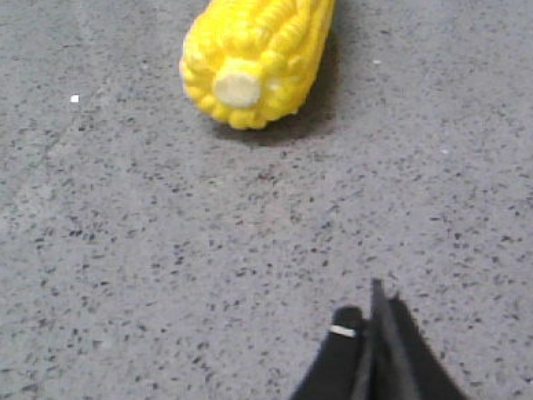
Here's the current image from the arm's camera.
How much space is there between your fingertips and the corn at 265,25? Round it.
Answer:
15 cm
